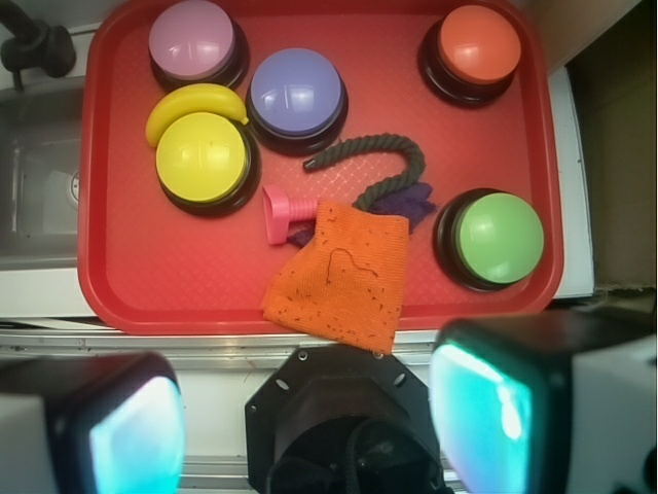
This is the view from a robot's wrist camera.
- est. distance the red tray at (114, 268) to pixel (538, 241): 0.337 m.
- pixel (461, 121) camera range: 0.287 m.
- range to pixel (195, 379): 0.270 m.
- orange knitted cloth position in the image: (338, 272)
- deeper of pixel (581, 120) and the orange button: Pixel (581, 120).
